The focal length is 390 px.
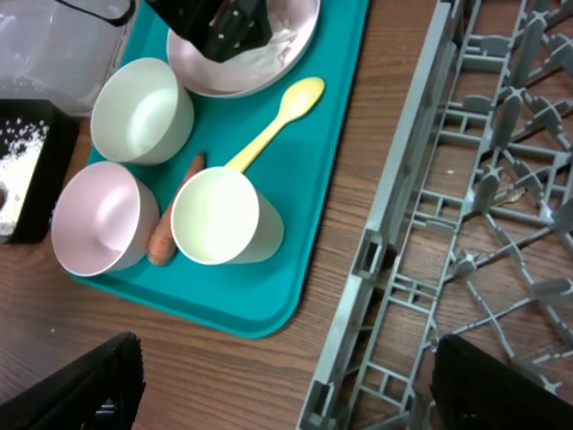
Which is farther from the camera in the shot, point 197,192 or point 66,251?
point 66,251

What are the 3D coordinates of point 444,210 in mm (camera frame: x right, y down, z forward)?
(128, -3, 313)

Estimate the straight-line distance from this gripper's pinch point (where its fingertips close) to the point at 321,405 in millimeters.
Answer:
169

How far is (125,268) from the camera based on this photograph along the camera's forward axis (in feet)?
1.289

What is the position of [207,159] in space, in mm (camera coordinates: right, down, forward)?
(-85, -59, 413)

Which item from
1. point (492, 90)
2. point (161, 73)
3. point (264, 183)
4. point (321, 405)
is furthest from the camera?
point (161, 73)

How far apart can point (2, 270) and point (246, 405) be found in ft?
1.255

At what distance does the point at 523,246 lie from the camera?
289 mm

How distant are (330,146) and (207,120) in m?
0.151

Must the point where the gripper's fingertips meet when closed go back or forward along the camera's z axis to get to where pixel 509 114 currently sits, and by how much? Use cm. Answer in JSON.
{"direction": "forward", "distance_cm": 14.9}

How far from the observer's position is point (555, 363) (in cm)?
26.5

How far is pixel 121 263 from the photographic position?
14.82 inches

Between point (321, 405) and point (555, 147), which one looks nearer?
point (321, 405)

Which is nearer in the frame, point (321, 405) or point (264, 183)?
point (321, 405)

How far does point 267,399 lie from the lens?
33.7cm

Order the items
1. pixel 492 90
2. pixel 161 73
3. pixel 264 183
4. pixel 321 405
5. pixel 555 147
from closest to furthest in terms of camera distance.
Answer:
pixel 321 405, pixel 555 147, pixel 492 90, pixel 264 183, pixel 161 73

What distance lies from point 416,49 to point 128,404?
1.217 ft

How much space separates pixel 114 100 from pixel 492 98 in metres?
0.385

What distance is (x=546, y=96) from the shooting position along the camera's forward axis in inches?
12.02

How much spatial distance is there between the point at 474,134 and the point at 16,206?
554 millimetres

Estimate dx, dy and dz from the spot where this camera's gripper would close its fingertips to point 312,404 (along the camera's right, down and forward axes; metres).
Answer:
(0.015, 0.077, 0.134)

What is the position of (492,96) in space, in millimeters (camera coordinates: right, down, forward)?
(172, -99, 320)

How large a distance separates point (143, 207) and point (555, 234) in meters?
0.353

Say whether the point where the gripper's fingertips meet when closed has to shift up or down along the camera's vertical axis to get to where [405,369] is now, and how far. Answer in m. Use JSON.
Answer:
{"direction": "down", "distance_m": 0.085}

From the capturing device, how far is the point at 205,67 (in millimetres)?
436

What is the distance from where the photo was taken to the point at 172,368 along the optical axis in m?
0.378

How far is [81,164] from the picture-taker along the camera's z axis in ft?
1.614
